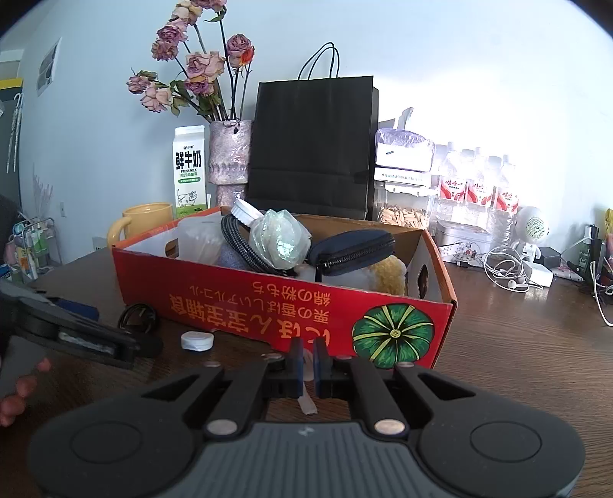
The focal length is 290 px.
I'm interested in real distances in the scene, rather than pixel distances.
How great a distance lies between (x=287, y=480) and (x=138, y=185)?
1.077m

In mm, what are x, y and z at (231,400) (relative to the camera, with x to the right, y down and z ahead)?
(-19, 32, 66)

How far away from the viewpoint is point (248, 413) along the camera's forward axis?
0.199 feet

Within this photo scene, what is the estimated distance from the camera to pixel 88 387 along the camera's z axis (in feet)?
0.536

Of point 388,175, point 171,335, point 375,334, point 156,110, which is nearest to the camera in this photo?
point 375,334

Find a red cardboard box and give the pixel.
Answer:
(267, 306)

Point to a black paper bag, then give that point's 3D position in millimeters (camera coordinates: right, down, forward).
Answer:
(314,141), at (14, -262, 512)

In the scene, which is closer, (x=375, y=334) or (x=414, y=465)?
(x=414, y=465)

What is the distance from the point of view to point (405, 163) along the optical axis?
0.444 meters

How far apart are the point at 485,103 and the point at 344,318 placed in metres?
0.592

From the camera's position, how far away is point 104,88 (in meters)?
0.753

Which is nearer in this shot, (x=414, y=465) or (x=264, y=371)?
(x=414, y=465)

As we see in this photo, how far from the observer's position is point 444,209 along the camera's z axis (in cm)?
52.1

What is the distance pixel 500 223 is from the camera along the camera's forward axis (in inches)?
19.32

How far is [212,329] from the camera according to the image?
247 millimetres

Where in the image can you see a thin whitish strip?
(307,400)

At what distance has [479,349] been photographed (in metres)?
0.240

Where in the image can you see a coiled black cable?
(138, 315)

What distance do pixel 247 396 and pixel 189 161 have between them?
0.615 meters

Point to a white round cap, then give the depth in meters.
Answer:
(197, 340), 0.218 meters

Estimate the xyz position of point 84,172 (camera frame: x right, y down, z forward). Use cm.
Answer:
(-103.2, -48.0, 95.6)

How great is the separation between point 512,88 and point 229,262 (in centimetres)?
67.6
